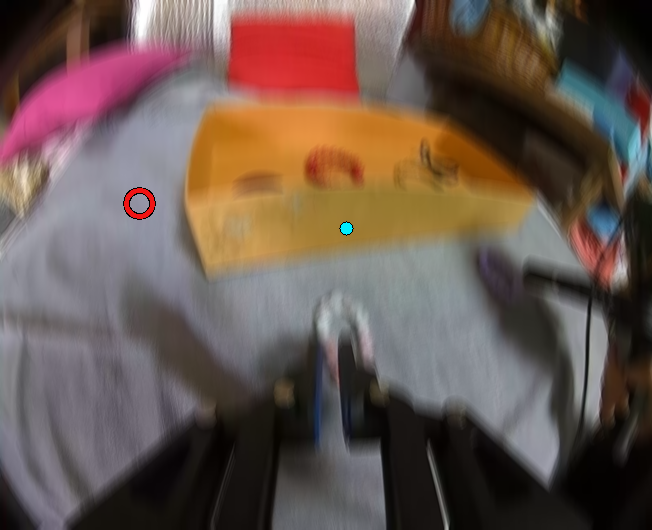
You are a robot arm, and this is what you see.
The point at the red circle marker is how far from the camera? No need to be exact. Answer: 191 millimetres
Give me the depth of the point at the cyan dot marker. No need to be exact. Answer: 166 millimetres
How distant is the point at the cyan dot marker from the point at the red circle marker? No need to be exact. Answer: 208 millimetres
